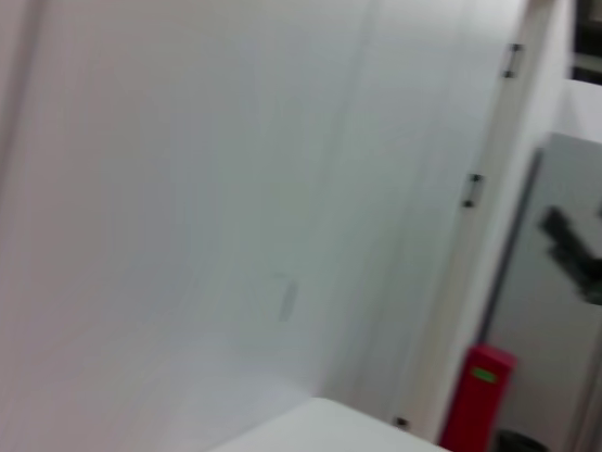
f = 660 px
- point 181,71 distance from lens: 15.1 inches.
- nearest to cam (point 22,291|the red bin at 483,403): Point 22,291.
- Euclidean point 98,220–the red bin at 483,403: 56.7 inches.
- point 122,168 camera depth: 14.3 inches.
